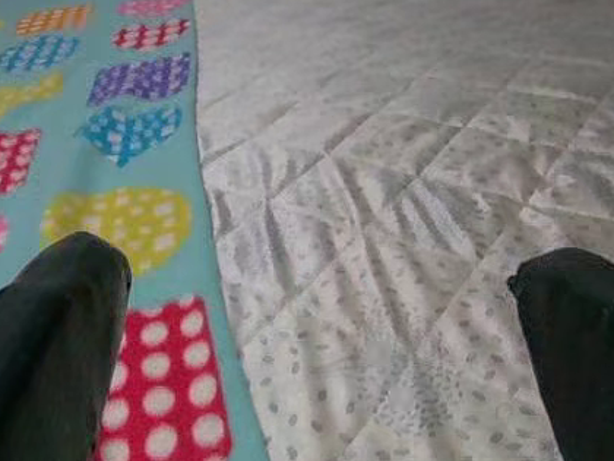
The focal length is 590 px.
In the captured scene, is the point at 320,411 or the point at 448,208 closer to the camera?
the point at 320,411

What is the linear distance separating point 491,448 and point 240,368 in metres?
0.158

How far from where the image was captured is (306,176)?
569 mm

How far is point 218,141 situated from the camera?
641mm

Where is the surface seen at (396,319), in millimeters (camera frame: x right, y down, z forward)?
(62, 62, 413)

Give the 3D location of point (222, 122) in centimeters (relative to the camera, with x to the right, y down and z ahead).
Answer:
(-9.7, -12.4, 67.8)

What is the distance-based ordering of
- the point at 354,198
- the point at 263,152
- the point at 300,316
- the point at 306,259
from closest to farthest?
the point at 300,316 < the point at 306,259 < the point at 354,198 < the point at 263,152

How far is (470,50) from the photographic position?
773 millimetres

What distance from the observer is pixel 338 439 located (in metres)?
0.342

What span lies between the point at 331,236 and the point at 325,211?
0.035 m

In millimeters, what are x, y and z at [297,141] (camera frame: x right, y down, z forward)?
(-10, -93, 625)

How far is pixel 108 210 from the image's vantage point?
0.539m

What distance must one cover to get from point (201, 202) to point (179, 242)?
0.062 metres

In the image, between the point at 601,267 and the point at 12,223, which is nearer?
the point at 601,267

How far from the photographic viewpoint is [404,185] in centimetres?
54.2

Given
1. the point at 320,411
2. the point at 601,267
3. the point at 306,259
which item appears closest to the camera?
the point at 601,267

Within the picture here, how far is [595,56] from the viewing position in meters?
0.724

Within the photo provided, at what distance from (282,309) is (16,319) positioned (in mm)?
366

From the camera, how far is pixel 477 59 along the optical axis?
74.9cm

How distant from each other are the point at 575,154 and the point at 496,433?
318 mm

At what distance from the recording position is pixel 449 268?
448 millimetres

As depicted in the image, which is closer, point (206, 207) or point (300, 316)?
point (300, 316)

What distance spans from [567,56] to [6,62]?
2.585 feet
